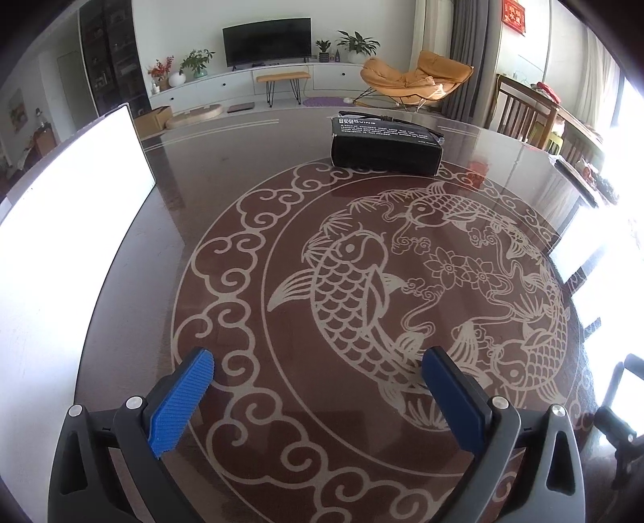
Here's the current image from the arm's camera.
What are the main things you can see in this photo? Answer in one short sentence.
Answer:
A round patterned table with a black case on it, a tan lounge chair, a TV on a white cabinet, potted plants, a small bench and a wooden chair.
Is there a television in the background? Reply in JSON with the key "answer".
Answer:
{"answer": "yes"}
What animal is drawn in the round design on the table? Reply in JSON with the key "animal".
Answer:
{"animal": "fish"}
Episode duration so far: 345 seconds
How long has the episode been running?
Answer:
345 seconds
What distance separates the point seen at [384, 147] from the camera in cm? Round it. Answer in a sentence.
Answer:
It's 18 cm away.
